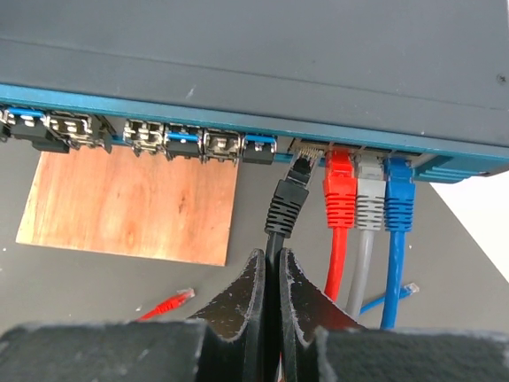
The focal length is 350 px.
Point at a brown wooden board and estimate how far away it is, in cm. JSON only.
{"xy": [119, 203], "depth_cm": 39.3}
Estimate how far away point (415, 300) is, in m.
0.445
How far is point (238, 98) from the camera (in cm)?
12.9
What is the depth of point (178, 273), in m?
0.397
